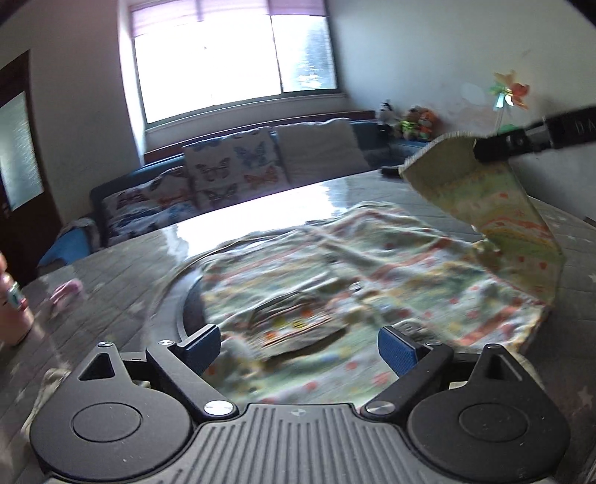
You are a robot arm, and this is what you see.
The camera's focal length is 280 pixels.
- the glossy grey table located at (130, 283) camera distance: 0.37 meters.
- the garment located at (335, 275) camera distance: 0.32 meters.
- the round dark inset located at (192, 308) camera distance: 0.30 meters.
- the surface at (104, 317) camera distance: 0.30 meters.
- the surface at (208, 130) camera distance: 2.27 meters.
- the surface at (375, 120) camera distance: 2.17 meters.
